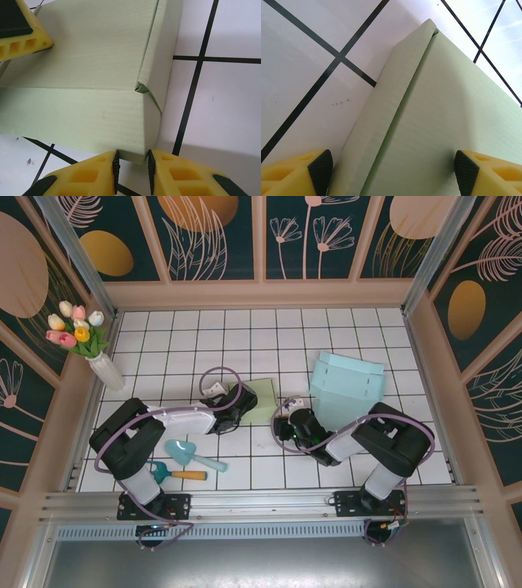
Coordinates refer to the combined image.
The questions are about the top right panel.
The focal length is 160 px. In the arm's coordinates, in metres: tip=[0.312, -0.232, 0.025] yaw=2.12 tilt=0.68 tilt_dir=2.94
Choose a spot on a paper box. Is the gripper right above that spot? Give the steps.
Paper box: at (444, 114)
Where the gripper would land: (393, 157)
Error right in the image ~ 0.025 m
Error up in the image ~ 0.026 m
Image right, in the arm's axes = (cos(yaw), sin(yaw)) = (cos(2.12), sin(2.12)) = (-0.522, 0.853)
Image up, in the arm's axes = (-sin(yaw), cos(yaw)) = (-0.853, -0.522)
Move = error right * image right + error up * image up = 0.025 * (-0.522, 0.853) + 0.026 * (-0.853, -0.522) = (-0.035, 0.008) m
Goal = tip + move = (0.312, -0.232) + (-0.035, 0.008) = (0.277, -0.224) m
Distance to move = sqrt((-0.035)**2 + 0.008**2) = 0.036 m
Lined up (within 0.02 m)? 0.036 >= 0.02, so no
